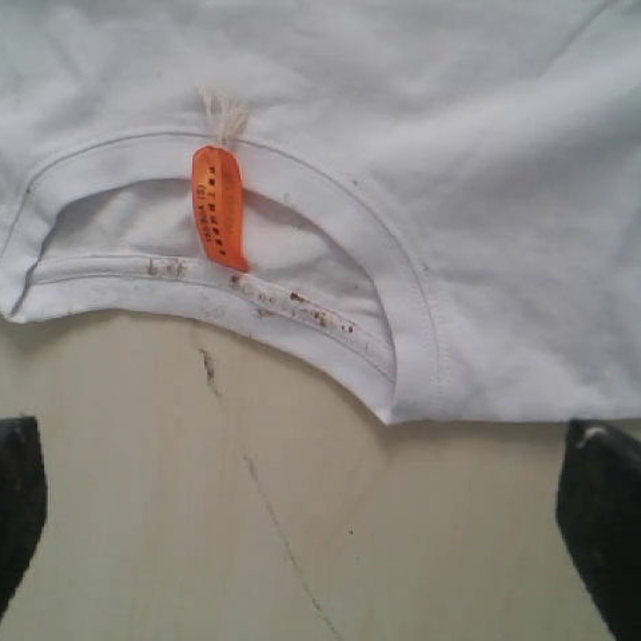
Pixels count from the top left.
Prompt: Give the distance from the end effector fingertips to the thin dark crack at (269,506). Reply in plain English.
Response: Estimated at 0.178 m.

